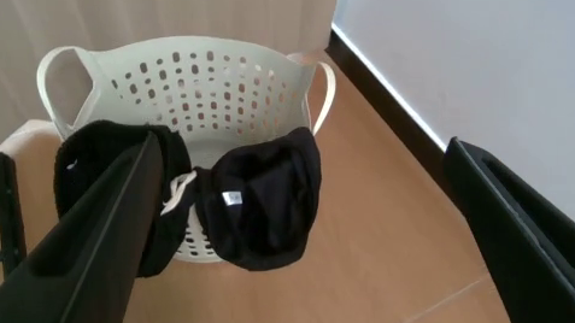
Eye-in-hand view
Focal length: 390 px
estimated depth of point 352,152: 103.9 centimeters
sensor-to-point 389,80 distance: 107.6 centimeters
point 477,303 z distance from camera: 80.8 centimeters
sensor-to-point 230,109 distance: 92.7 centimeters
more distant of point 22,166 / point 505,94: point 22,166
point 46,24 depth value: 80.7 centimeters
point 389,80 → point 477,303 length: 59.0 centimeters
